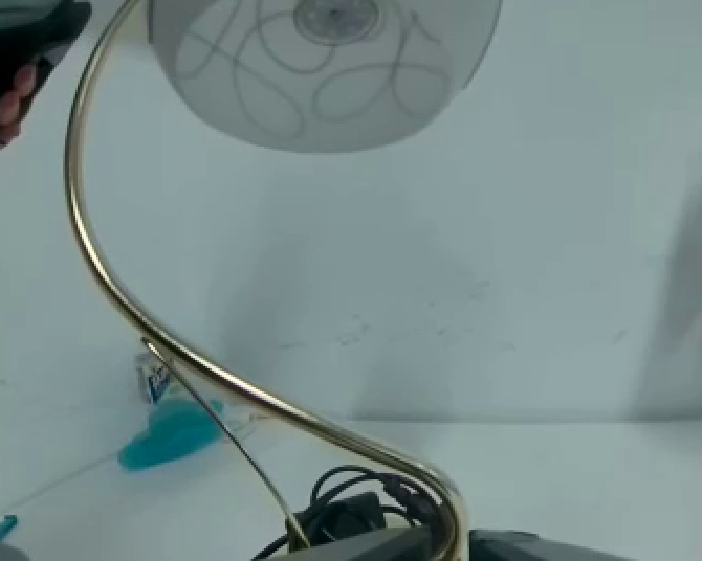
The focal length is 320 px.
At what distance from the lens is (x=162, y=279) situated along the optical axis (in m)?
0.642

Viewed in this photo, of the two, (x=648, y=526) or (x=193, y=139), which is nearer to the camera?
(x=648, y=526)

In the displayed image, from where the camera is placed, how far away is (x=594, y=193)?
0.281 metres

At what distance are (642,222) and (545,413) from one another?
245 mm

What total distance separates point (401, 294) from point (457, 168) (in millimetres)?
167

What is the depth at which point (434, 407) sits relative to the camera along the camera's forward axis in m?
0.373

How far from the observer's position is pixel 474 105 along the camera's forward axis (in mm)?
358

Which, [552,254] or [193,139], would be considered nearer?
[552,254]

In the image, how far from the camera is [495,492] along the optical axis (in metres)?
0.191

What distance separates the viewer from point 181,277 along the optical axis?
67.6 cm

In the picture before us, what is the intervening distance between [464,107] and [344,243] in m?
0.229

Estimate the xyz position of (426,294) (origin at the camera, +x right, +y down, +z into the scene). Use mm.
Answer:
(91, 15, 385)

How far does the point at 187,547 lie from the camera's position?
0.204 metres

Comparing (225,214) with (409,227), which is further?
(225,214)

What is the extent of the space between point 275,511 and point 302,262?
0.342 m

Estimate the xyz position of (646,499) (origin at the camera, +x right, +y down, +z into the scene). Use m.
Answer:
(0.203, 0.145, 0.121)

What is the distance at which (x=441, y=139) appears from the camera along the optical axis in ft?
1.245
